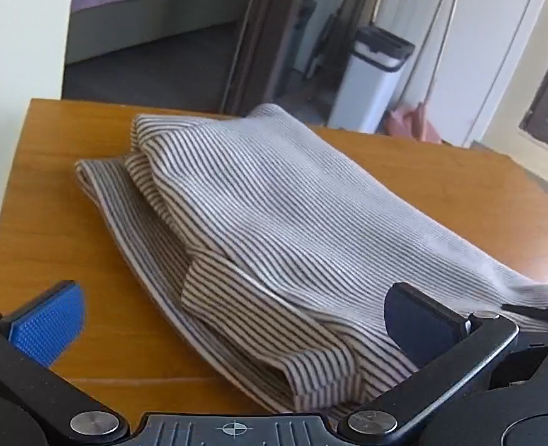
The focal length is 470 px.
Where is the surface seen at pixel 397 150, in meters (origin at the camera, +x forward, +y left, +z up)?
(0.481, -0.129, 0.073)

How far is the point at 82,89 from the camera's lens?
4.430 ft

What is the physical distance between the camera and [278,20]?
1123 millimetres

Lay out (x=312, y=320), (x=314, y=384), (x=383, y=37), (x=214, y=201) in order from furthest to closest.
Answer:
(x=383, y=37), (x=214, y=201), (x=312, y=320), (x=314, y=384)

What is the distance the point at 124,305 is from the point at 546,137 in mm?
2080

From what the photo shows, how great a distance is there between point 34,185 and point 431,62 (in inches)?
69.54

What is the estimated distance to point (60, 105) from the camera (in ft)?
1.177

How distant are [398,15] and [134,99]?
1102 millimetres

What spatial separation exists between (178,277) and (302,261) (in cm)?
6.3

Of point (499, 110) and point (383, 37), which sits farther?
point (499, 110)

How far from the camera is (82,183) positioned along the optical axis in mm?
285

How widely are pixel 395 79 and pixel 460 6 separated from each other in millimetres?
451

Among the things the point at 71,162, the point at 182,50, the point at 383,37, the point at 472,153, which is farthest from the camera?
the point at 182,50

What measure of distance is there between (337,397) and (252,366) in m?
0.045

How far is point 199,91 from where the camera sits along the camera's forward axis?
1564mm

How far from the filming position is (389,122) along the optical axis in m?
1.806

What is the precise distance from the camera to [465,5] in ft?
5.301

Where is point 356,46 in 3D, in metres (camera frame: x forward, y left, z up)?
(1.503, -0.286, 0.582)

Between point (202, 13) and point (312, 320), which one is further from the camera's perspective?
point (202, 13)

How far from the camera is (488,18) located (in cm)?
161.3

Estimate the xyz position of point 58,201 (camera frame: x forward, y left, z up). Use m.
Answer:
(0.273, 0.133, 0.011)

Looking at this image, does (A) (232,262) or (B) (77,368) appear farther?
(A) (232,262)

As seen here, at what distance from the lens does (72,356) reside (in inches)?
7.82
